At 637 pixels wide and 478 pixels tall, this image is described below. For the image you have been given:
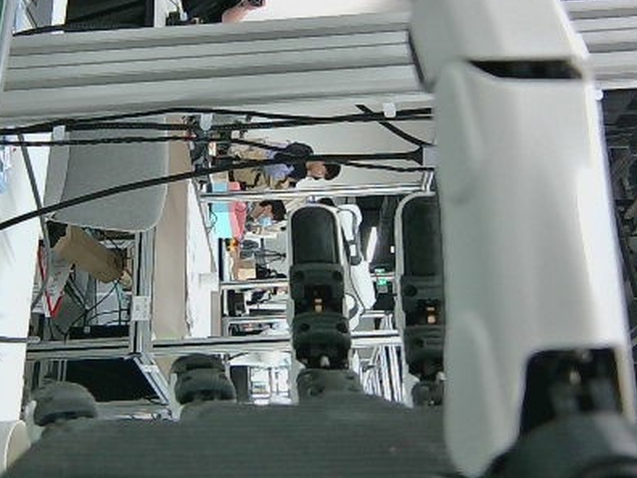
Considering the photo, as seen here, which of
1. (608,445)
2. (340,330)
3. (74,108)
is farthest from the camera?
(74,108)

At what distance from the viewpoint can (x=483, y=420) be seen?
0.272 ft

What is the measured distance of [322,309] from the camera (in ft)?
0.864

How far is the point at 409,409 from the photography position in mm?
106

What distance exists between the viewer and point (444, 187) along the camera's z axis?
94mm

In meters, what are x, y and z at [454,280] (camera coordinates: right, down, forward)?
(0.016, 0.005, 0.089)

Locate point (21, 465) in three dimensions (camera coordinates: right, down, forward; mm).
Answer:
(-36, 27, 89)

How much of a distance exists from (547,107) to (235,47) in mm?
416

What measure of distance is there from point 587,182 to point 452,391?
28 millimetres

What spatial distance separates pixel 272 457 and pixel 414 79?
16.81 inches

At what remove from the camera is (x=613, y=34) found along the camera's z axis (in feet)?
1.641

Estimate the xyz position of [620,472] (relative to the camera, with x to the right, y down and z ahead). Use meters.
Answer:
(0.029, 0.022, 0.076)

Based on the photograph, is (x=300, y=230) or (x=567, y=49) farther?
(x=300, y=230)

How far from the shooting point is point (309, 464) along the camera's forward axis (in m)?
0.089

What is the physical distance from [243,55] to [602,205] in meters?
0.419

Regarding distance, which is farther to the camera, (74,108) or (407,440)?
(74,108)

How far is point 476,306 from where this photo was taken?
85mm

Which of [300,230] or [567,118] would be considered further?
[300,230]

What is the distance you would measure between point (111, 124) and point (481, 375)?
50.0 cm

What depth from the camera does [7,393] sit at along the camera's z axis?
3.524 feet

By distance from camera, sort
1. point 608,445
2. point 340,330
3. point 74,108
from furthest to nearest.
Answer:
point 74,108
point 340,330
point 608,445

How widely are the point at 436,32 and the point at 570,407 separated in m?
0.049

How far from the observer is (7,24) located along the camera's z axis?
36.7 cm
